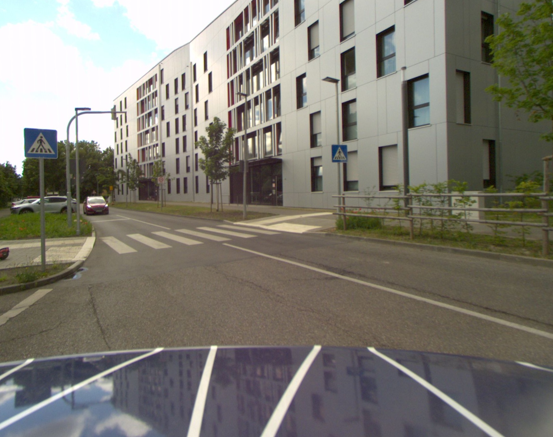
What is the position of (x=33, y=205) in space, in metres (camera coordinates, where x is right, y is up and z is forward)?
(-17.73, 0.83, 19.25)

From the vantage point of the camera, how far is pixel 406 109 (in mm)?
15004

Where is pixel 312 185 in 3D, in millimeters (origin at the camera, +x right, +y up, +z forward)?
(2114, 2151, 20611)

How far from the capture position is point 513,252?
758cm

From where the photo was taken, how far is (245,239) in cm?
1035

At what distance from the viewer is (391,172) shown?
16.2 metres

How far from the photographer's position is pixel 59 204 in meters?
20.4

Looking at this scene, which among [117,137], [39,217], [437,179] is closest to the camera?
[437,179]

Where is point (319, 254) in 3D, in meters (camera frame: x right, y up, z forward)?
(0.95, -0.86, 8.03)

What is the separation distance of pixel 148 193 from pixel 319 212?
129ft

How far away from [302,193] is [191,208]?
30.3 feet

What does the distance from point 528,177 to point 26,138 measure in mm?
18061

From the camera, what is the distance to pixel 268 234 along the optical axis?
11514mm

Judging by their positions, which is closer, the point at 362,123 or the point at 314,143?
the point at 362,123

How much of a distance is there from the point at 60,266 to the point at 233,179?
76.2 ft

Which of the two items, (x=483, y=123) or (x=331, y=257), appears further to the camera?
(x=483, y=123)

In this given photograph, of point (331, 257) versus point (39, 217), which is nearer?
point (331, 257)

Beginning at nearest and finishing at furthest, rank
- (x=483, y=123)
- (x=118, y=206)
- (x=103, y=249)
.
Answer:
(x=103, y=249) < (x=483, y=123) < (x=118, y=206)

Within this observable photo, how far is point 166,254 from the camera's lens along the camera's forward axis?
26.6 ft

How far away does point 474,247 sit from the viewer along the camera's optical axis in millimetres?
8018

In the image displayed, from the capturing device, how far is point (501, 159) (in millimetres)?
15878

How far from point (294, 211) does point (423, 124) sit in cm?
762

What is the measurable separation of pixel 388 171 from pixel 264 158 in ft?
35.8
